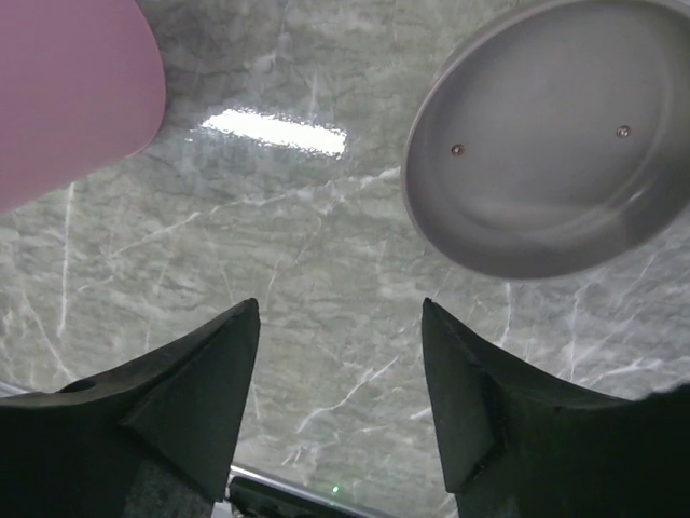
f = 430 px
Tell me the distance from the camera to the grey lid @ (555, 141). 17.9cm.
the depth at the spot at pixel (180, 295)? 29.7cm.
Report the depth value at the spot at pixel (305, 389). 31.2cm.
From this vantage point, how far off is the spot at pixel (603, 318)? 21.6cm.
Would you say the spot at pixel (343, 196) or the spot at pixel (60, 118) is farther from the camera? The spot at pixel (343, 196).
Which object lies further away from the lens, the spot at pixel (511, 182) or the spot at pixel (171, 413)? The spot at pixel (511, 182).
